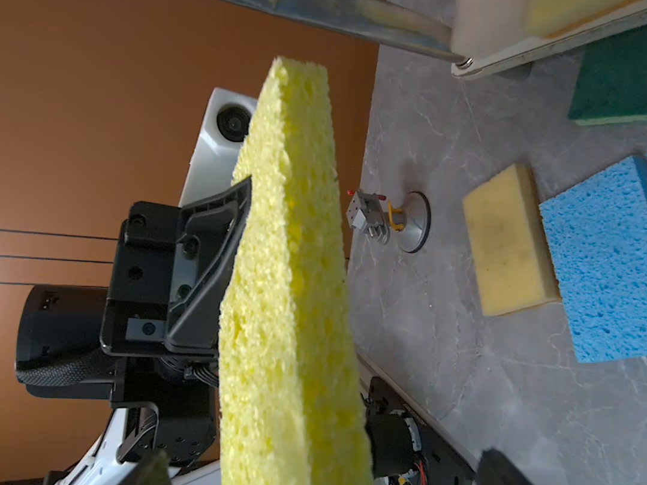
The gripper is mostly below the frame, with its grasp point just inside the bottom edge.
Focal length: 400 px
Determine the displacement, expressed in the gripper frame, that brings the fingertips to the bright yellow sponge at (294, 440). Seen from the gripper's frame, the fingertips reach the bright yellow sponge at (294, 440) by moving 0.2 inches left, 0.4 inches up and 0.0 inches back.
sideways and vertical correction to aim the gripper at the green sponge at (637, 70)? Relative to where the gripper currently aims, the green sponge at (637, 70) lies 8.4 inches right and 2.4 inches up.
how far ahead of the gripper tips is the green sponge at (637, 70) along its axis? Along where the gripper points, the separation between its tips and the green sponge at (637, 70) is 8.8 inches.
